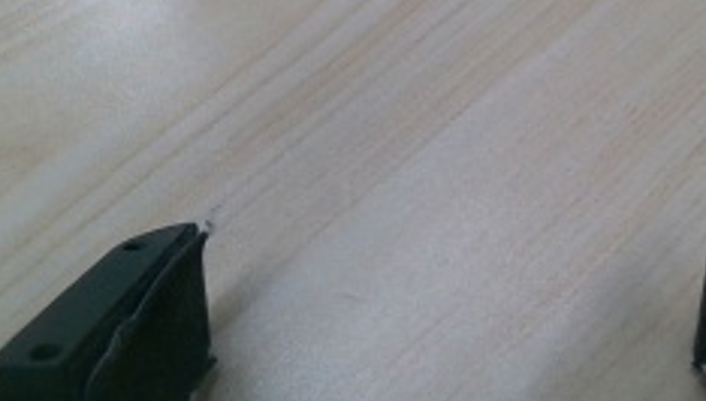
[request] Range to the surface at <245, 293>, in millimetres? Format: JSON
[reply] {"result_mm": 110}
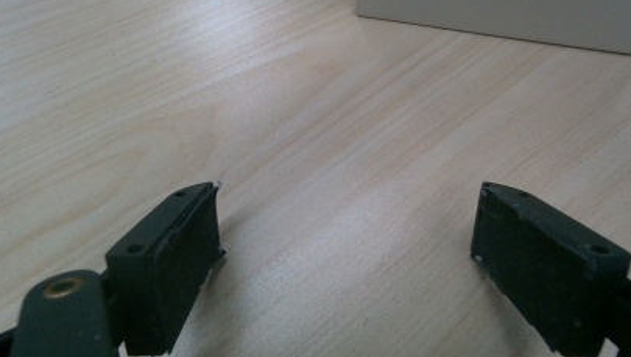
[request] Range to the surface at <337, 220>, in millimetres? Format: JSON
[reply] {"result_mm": 109}
